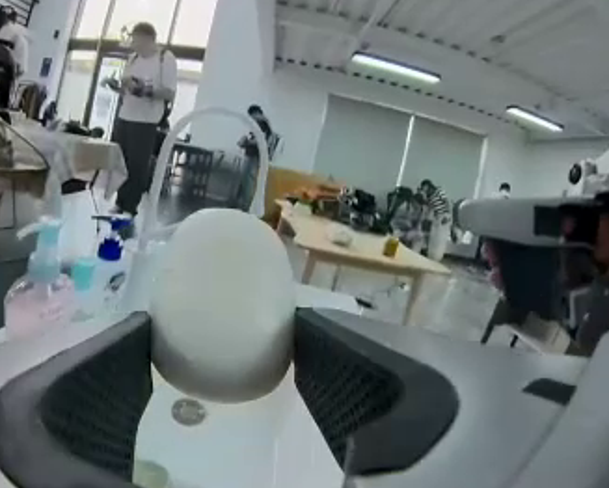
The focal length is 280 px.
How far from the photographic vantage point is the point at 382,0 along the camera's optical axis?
2.066 meters

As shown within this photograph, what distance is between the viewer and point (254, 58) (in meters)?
4.000

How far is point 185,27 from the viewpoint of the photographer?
3829 mm

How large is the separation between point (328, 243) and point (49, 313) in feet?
4.106

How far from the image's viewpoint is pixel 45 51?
9.901 feet

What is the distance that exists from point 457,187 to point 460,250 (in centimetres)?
117.1

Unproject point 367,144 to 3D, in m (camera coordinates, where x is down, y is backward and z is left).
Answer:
(-1.724, -4.965, -1.191)

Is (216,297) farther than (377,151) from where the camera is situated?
No

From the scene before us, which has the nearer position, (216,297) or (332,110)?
(216,297)

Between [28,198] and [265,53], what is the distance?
340.6cm

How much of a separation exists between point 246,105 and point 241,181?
1385 millimetres

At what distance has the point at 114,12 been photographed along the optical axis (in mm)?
3409

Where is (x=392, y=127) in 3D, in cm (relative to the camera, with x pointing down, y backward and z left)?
(-201.8, -494.7, -167.0)

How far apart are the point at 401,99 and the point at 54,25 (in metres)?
6.921

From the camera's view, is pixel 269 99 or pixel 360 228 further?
pixel 269 99

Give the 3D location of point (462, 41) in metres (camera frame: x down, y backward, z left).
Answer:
(-2.076, -2.624, -1.935)

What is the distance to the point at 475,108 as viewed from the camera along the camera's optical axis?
4.816 metres

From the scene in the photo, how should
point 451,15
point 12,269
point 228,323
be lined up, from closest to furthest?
point 228,323 < point 12,269 < point 451,15

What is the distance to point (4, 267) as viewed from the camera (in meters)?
0.877

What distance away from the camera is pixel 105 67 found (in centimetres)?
372.8

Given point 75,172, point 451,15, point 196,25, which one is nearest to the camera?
point 75,172

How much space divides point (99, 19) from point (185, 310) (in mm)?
6644

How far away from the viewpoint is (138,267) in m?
0.355
